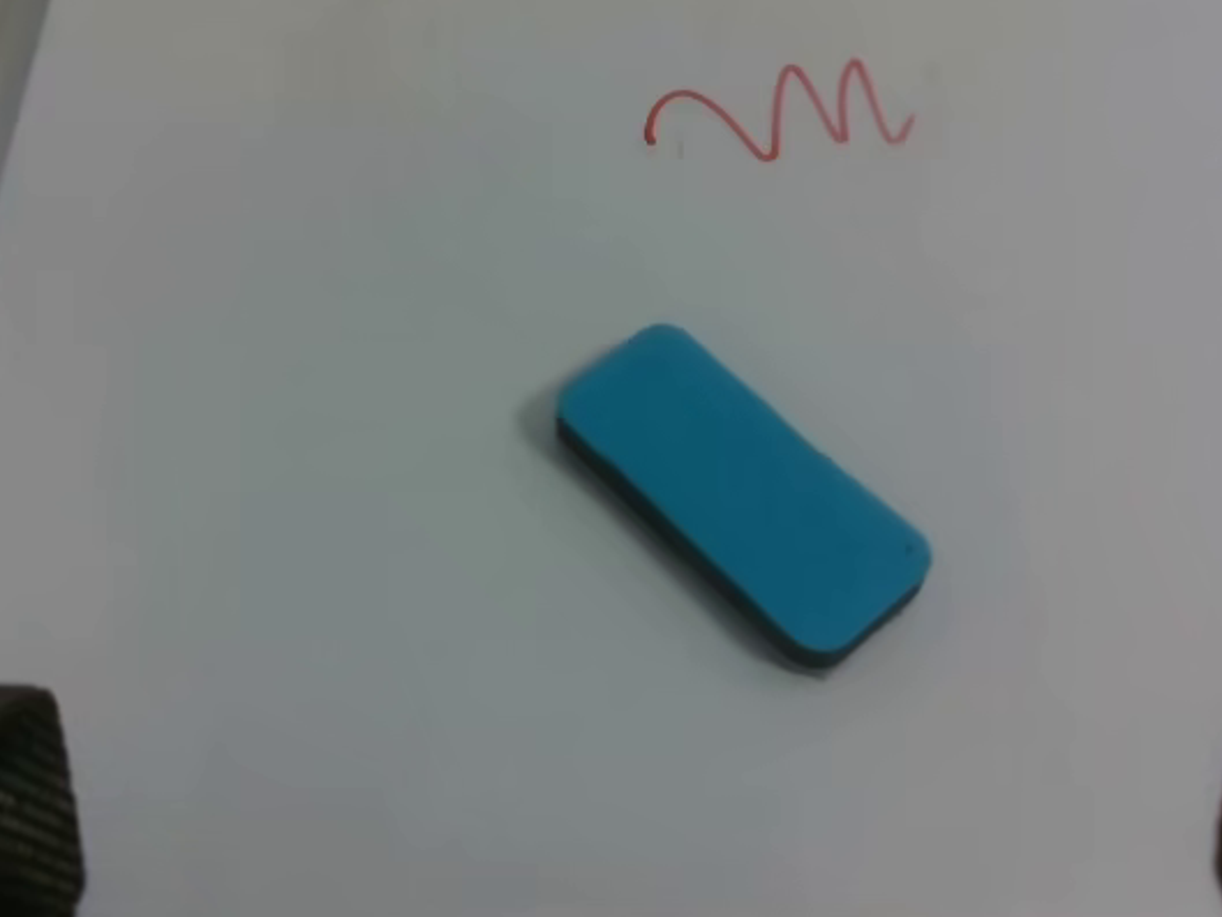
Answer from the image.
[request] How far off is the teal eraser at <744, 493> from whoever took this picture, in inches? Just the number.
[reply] 15.0
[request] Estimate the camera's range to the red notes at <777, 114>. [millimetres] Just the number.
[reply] 475
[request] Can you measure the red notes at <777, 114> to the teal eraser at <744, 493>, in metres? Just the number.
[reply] 0.159
